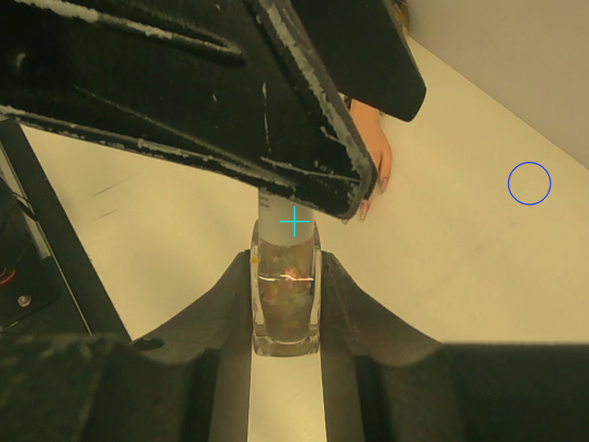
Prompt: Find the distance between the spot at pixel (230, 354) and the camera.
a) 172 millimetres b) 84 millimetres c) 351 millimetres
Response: b

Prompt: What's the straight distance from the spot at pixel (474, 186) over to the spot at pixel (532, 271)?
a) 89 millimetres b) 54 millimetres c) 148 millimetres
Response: c

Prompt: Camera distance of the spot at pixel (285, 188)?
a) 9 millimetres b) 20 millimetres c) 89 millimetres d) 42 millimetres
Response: c

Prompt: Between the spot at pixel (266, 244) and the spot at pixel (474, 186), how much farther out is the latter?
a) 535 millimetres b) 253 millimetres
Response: a

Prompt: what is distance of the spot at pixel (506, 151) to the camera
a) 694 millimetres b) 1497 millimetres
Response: a

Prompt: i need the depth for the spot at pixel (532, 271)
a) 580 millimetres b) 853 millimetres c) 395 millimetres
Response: a

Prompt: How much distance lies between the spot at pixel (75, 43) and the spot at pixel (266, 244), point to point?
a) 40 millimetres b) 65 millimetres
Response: b

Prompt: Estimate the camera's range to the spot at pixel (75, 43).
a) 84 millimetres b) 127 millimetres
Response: a

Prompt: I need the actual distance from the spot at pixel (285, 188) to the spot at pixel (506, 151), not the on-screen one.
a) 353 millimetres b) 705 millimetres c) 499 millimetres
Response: b

